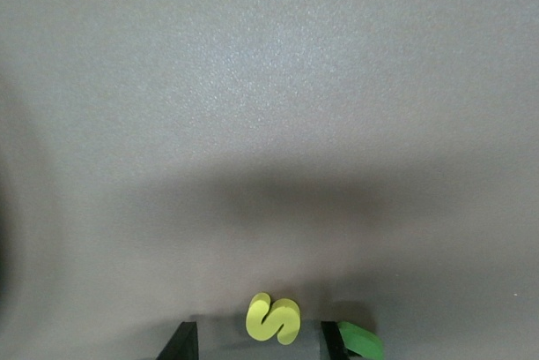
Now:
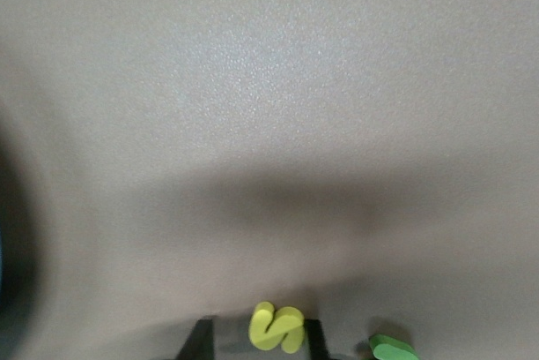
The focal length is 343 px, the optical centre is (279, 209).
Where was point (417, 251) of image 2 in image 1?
[380, 239]
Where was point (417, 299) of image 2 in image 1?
[380, 287]
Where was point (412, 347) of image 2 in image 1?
[376, 335]
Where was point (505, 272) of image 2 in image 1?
[466, 260]
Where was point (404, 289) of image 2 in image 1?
[367, 278]
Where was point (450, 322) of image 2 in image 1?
[413, 310]
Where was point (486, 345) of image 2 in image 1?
[449, 333]
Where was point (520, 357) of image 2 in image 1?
[481, 345]
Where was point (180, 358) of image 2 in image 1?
on the gripper
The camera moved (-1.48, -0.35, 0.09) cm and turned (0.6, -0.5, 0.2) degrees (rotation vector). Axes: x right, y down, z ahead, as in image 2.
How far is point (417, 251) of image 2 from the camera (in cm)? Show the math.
Match in image 1: (380, 239)
Lens distortion: small
With the camera's turn undone = (380, 239) rotated by (-0.6, 0.5, -0.2) degrees = (383, 242)
Shift in x = 383 - 417 = -34 px
Pixels from centre = 383 - 279 = 104 px
Depth = (focal length · move right - pixels from centre · move ahead) / shift = (343 · (-1.48) - 104 · 0.09) / (-34) = (-507.64 - 9.36) / (-34) = -517 / (-34) = 15.2 cm
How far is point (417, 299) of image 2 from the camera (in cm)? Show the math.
Match in image 1: (380, 287)
Lens distortion: small
With the camera's turn undone = (380, 287) rotated by (-0.6, 0.5, -0.2) degrees = (384, 291)
Shift in x = 384 - 417 = -33 px
Pixels from centre = 384 - 279 = 105 px
Depth = (focal length · move right - pixels from centre · move ahead) / shift = (343 · (-1.48) - 105 · 0.09) / (-33) = (-507.64 - 9.45) / (-33) = -517.09 / (-33) = 15.7 cm
